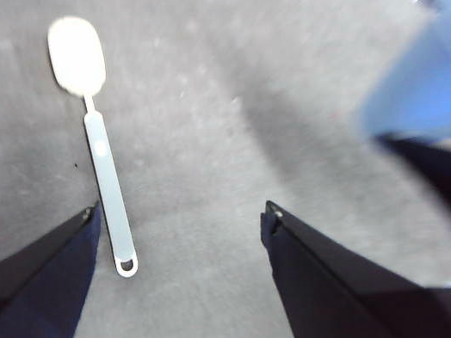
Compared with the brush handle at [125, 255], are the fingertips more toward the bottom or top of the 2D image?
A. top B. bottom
A. top
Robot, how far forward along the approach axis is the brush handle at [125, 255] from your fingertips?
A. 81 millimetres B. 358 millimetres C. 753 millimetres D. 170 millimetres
D. 170 millimetres
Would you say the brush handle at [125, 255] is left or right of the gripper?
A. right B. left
B. left
